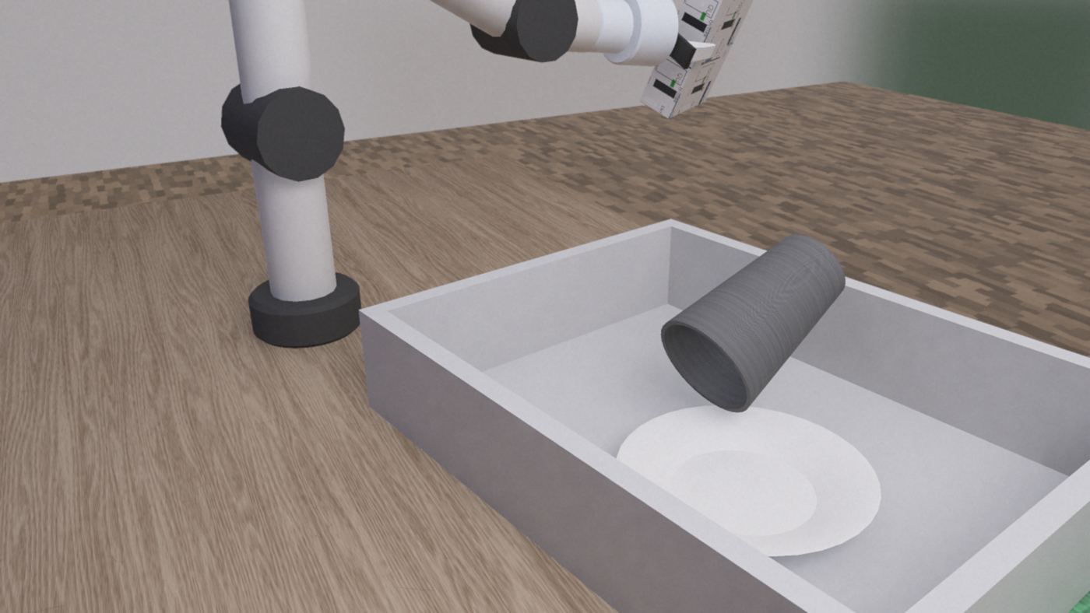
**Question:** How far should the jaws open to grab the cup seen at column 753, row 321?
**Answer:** Approx. 61 millimeters.

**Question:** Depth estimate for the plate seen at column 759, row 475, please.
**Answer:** Approx. 528 millimeters.

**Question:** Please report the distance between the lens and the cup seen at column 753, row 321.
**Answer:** Approx. 533 millimeters.

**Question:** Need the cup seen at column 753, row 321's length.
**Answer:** Approx. 125 millimeters.

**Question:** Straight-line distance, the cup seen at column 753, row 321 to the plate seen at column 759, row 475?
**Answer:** Approx. 93 millimeters.

